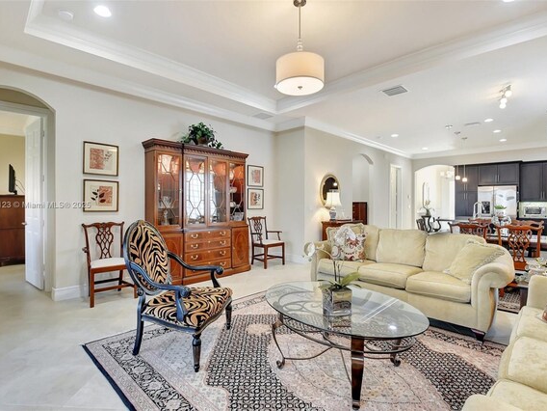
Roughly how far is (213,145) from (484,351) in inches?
173

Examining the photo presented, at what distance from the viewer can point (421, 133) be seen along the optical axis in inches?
284

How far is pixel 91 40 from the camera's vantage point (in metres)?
3.25

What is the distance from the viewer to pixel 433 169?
11.8 metres

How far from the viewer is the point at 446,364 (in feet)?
7.05

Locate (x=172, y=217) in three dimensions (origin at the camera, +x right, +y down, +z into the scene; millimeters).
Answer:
(-1530, 182, 4374)

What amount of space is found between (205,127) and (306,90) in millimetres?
2213

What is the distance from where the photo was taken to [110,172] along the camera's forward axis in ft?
13.3

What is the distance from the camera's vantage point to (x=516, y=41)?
3059 millimetres

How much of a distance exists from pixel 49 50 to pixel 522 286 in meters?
5.36

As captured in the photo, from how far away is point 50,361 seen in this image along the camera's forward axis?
2255mm

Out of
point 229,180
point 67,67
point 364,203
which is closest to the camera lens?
point 67,67

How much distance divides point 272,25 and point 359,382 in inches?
129

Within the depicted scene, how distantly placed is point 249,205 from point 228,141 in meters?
1.36

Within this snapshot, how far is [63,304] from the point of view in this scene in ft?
11.5

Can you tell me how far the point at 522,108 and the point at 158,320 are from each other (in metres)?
6.86

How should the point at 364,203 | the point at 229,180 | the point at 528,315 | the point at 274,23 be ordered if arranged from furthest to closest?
the point at 364,203, the point at 229,180, the point at 274,23, the point at 528,315

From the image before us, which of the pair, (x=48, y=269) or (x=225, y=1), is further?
(x=48, y=269)

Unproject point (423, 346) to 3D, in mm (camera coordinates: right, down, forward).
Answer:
(1268, 1193, 2417)

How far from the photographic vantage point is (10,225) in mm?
5764

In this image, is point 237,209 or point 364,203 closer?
point 237,209

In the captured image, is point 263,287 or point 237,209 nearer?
point 263,287

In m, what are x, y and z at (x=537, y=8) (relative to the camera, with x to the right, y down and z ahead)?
(2.55, -1.90, 2.74)
